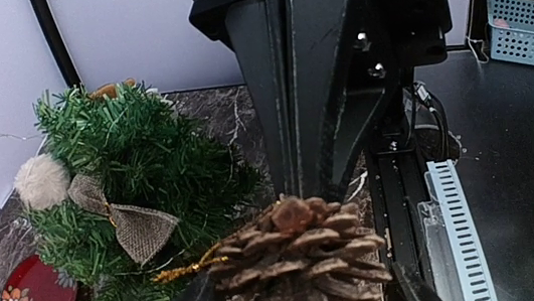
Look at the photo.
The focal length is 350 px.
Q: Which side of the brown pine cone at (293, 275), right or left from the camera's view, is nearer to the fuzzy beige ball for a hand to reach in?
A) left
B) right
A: A)
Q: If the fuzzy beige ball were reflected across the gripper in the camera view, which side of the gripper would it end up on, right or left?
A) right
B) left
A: A)
